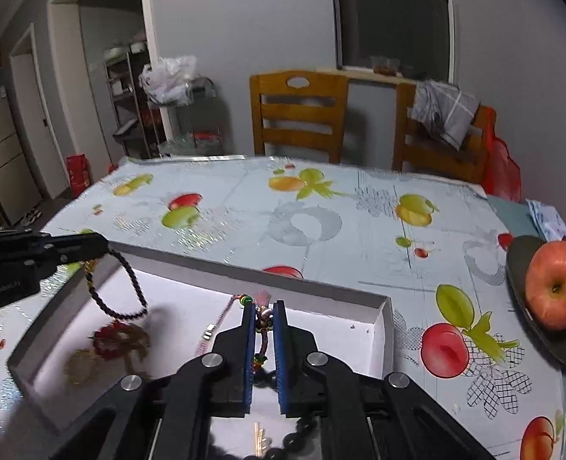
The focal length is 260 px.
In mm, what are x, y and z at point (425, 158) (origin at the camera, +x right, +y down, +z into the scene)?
(569, -288, 896)

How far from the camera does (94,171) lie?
1925 mm

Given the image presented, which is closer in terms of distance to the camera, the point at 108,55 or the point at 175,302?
the point at 175,302

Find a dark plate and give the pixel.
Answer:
(536, 329)

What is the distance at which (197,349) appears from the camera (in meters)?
0.185

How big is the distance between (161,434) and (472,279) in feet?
1.019

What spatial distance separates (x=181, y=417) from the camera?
0.162ft

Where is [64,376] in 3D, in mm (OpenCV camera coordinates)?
(-197, 131, 144)

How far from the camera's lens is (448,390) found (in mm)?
145

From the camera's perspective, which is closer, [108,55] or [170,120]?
[170,120]

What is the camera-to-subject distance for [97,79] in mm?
1636

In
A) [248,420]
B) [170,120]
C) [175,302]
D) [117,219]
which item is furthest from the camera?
[170,120]

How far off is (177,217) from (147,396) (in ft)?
1.030

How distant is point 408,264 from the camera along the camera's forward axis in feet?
0.849

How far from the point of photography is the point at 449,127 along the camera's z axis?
0.775 metres

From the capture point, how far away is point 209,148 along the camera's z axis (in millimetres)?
1135

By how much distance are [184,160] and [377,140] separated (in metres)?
0.904

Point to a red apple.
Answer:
(554, 285)

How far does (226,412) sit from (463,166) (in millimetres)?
1105
